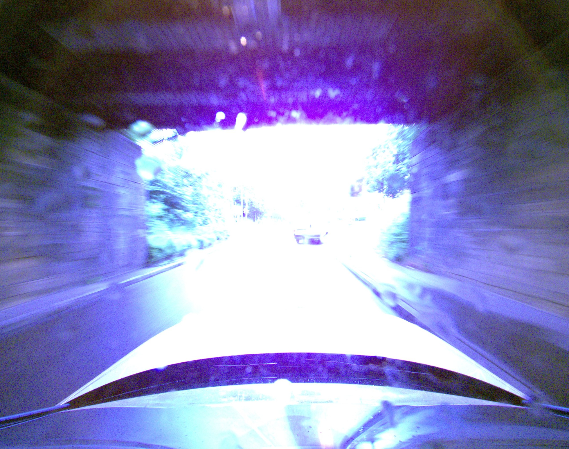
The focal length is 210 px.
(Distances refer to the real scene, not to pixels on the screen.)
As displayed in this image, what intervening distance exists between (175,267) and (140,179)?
3148 mm

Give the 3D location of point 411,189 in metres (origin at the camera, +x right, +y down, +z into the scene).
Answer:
(3.96, -1.05, 6.83)

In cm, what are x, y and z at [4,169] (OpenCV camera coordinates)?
(-489, -91, 367)

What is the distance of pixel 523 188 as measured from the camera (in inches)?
137

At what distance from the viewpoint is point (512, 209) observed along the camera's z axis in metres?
3.67

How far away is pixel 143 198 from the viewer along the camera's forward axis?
23.3 ft

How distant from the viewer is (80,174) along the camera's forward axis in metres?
5.02

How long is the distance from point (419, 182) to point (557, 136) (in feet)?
11.2

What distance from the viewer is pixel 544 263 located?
3.18 meters

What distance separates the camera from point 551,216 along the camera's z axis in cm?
312

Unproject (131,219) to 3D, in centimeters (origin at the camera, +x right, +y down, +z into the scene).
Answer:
(-479, -12, 651)

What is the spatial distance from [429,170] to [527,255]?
10.4 feet

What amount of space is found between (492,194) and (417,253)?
278 centimetres

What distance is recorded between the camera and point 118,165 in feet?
20.1

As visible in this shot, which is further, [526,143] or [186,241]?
[186,241]

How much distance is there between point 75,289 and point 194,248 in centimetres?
551

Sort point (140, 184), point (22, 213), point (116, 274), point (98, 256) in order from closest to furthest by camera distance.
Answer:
point (22, 213), point (98, 256), point (116, 274), point (140, 184)

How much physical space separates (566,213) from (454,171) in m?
2.33

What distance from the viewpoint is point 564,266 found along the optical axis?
116 inches

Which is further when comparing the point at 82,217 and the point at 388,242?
the point at 388,242

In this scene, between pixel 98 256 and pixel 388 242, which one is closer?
pixel 98 256

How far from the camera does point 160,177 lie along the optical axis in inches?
416

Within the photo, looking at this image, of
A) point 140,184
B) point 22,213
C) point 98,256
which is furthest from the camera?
point 140,184
